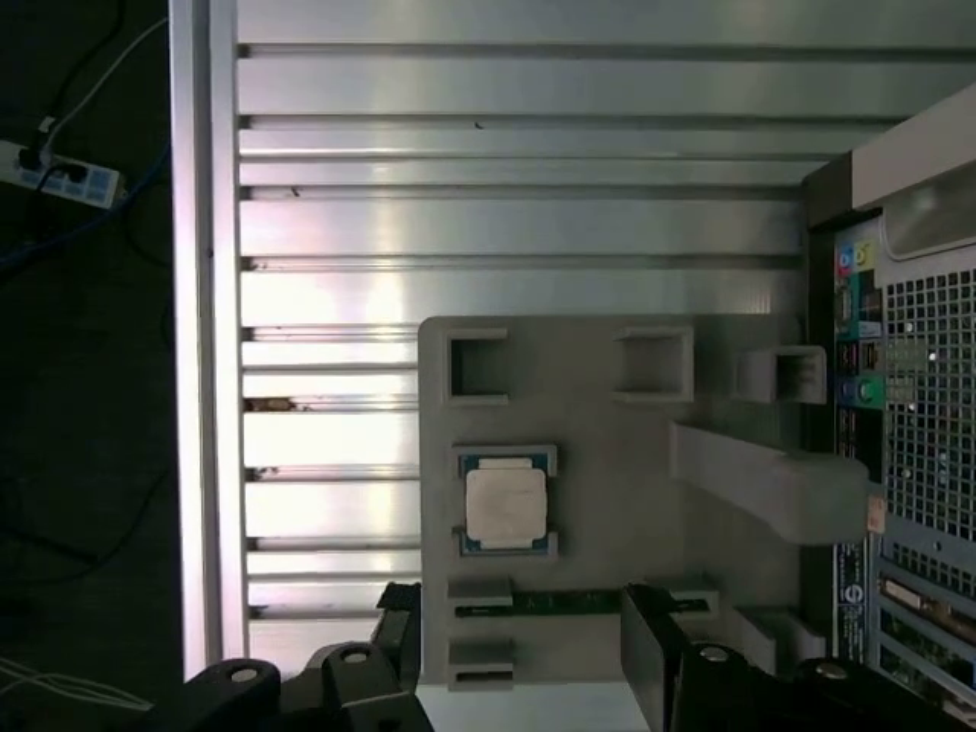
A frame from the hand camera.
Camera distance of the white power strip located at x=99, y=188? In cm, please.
110.3
